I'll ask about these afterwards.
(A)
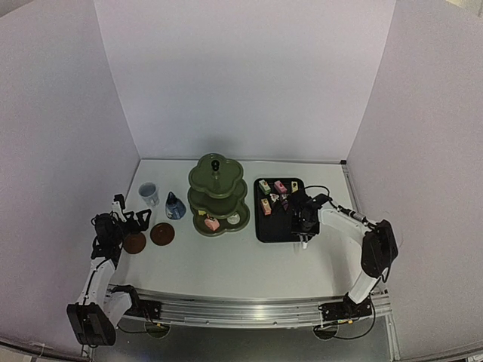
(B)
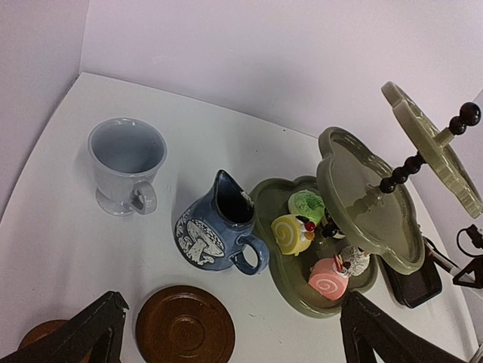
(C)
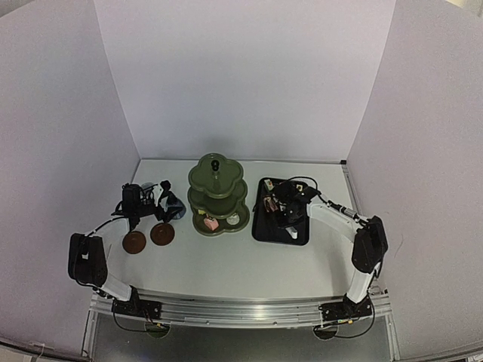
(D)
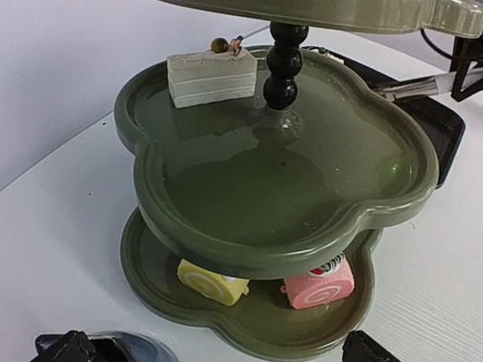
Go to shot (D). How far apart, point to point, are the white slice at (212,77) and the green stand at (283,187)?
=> 10.9 cm
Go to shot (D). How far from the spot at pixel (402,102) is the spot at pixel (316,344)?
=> 45.0 cm
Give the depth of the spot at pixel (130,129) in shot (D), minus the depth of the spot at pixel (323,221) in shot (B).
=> -20.6 cm
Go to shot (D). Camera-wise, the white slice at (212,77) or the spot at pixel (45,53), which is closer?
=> the white slice at (212,77)
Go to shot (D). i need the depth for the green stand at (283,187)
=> 18.7 cm
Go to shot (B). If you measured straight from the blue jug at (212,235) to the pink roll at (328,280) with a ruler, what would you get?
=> 18.5 cm
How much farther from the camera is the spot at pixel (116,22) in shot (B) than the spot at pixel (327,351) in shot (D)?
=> 16.3 cm
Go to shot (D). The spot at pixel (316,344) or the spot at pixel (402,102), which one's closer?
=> the spot at pixel (316,344)
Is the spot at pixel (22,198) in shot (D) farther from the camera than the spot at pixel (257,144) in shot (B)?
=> no
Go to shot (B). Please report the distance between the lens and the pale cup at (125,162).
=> 30.2 cm
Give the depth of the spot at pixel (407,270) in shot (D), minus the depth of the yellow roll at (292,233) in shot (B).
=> -6.4 cm
